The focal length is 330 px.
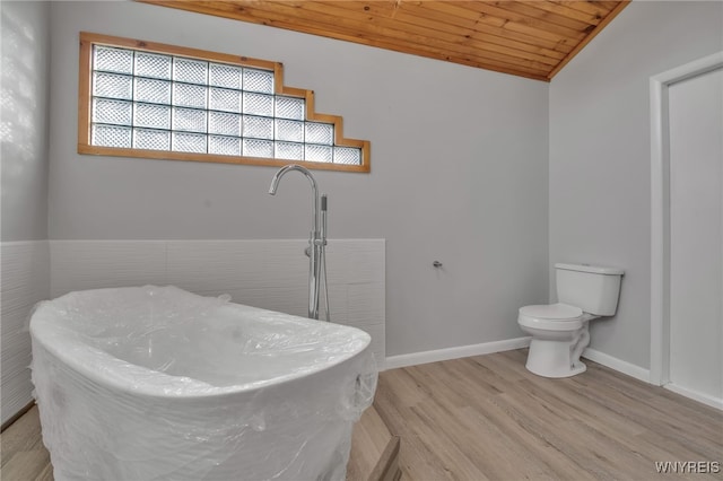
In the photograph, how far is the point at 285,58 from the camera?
6.88 feet

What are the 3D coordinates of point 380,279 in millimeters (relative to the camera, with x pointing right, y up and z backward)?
(129, -269, -2281)

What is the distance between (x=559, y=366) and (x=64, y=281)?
2992 mm

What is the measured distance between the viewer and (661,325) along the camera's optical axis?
204 centimetres

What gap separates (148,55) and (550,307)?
3.10 meters

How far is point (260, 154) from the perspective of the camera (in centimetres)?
214

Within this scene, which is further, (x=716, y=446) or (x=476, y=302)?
(x=476, y=302)

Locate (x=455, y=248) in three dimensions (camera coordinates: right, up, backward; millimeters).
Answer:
(716, -64, -2510)

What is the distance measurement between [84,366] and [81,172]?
56.0 inches

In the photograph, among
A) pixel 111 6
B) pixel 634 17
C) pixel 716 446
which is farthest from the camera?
pixel 634 17

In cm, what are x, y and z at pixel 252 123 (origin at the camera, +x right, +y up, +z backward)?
(-70, 75, -212)

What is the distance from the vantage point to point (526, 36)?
241 cm

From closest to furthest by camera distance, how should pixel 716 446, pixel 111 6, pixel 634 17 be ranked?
1. pixel 716 446
2. pixel 111 6
3. pixel 634 17

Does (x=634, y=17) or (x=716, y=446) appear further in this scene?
(x=634, y=17)

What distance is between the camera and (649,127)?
213 centimetres

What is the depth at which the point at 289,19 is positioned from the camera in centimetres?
204

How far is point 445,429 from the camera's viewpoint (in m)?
1.62

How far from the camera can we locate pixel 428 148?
2416mm

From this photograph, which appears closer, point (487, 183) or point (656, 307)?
point (656, 307)

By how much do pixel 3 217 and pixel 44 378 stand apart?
0.83m

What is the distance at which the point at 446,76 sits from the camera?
8.05 ft

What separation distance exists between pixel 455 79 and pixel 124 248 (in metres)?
2.46

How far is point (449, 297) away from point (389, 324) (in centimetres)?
52
